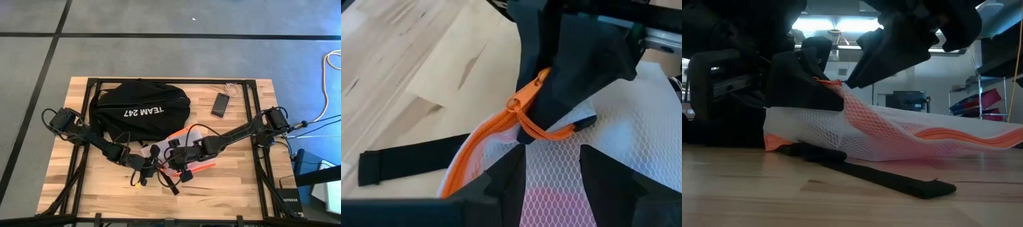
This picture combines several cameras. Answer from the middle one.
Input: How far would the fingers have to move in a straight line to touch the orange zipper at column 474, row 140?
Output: 4.6 cm
